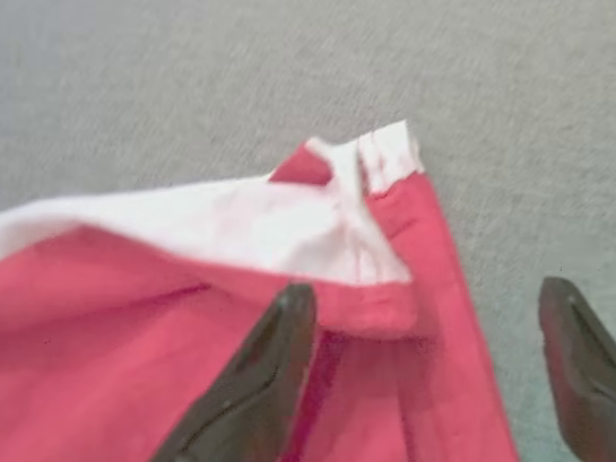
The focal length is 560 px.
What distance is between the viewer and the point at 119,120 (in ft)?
0.786

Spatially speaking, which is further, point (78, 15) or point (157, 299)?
point (78, 15)

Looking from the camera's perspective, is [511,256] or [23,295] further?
[23,295]

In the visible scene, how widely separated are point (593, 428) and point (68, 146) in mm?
224

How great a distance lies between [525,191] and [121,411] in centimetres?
12.7

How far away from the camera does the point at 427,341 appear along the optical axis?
0.141 metres

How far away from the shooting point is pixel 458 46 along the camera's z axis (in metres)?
0.198

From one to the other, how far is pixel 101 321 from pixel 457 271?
0.337 feet

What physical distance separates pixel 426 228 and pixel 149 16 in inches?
7.02

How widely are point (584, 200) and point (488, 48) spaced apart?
7.2 centimetres

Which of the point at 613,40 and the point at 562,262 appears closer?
the point at 562,262

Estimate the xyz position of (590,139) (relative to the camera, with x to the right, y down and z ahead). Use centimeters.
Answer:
(8.7, -2.9, 16.1)

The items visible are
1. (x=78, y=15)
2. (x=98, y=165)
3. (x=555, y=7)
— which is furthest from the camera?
(x=78, y=15)

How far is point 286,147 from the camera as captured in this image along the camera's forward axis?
20.0 cm

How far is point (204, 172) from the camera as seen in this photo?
8.20 inches

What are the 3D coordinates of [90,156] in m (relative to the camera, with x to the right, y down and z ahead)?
(-0.082, -0.028, 0.235)

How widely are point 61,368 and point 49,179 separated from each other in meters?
0.093

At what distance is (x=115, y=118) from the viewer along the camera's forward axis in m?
0.241

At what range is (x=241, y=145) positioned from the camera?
8.21 inches

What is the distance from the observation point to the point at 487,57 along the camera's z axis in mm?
191

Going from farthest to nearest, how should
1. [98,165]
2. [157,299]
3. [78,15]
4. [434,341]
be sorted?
[78,15] → [98,165] → [157,299] → [434,341]

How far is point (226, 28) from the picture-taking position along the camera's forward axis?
0.809ft

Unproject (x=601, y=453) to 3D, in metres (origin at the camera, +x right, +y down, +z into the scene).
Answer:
(0.041, 0.031, 0.071)
